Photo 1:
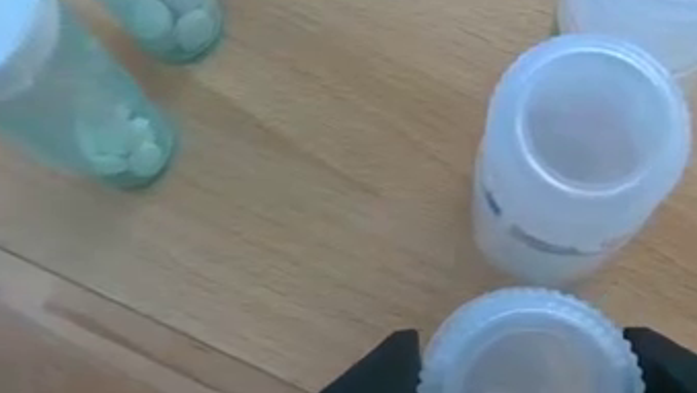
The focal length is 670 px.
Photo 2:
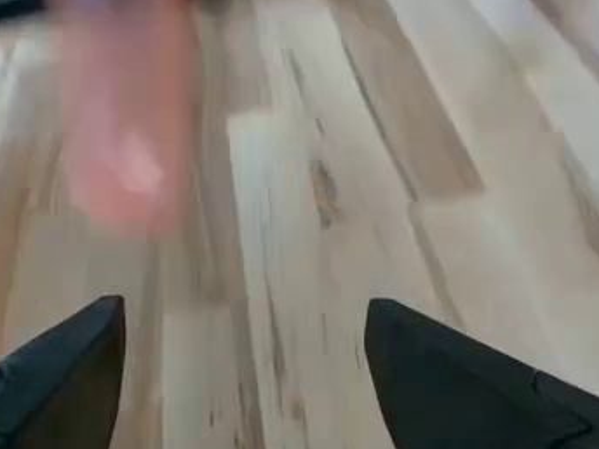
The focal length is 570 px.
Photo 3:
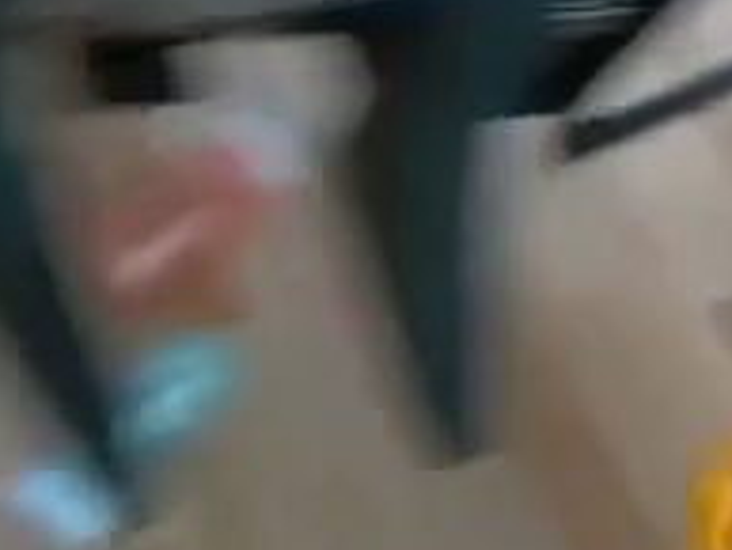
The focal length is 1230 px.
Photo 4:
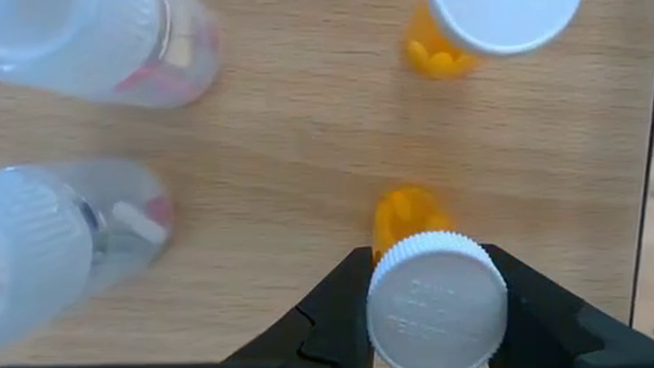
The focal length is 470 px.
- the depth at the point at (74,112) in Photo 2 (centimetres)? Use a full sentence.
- Seen from the camera, the point at (74,112) in Photo 2 lies at a depth of 38.9cm.
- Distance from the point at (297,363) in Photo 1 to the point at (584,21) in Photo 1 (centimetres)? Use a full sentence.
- The distance from the point at (584,21) in Photo 1 to the point at (297,363) in Photo 1 is 9.6cm.
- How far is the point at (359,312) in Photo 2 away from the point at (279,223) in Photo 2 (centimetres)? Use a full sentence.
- The point at (359,312) in Photo 2 and the point at (279,223) in Photo 2 sit about 6.8cm from each other.
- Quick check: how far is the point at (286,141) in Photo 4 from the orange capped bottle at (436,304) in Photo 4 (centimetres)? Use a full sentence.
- From the point at (286,141) in Photo 4 to the orange capped bottle at (436,304) in Photo 4 it is 7.6cm.
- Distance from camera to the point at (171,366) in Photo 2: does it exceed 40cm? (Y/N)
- N
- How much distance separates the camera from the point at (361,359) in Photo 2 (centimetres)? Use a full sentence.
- In camera coordinates, the point at (361,359) in Photo 2 has a depth of 25.6cm.
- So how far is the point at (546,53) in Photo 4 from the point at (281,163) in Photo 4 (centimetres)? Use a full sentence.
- The distance from the point at (546,53) in Photo 4 to the point at (281,163) in Photo 4 is 8.6cm.
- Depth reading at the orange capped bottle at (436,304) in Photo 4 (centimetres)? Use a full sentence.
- From where the picture was taken, the orange capped bottle at (436,304) in Photo 4 is about 8.0cm away.
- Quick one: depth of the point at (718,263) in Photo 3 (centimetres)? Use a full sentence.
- The z-distance from the camera to the point at (718,263) in Photo 3 is 42.0cm.
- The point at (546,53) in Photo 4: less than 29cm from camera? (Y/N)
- Y
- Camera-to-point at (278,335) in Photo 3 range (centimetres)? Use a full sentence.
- The distance from the camera to the point at (278,335) in Photo 3 is 39.0cm.
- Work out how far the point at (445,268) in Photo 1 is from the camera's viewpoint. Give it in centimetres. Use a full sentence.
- The scene depth at the point at (445,268) in Photo 1 is 15.5cm.
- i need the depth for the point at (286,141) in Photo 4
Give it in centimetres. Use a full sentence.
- The estimated depth of the point at (286,141) in Photo 4 from the camera is 14.1cm.
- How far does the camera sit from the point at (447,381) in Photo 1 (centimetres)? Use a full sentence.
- The scene depth at the point at (447,381) in Photo 1 is 8.9cm.
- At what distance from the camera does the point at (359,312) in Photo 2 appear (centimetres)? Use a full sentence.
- The point at (359,312) in Photo 2 has a depth from the camera of 27.1cm.
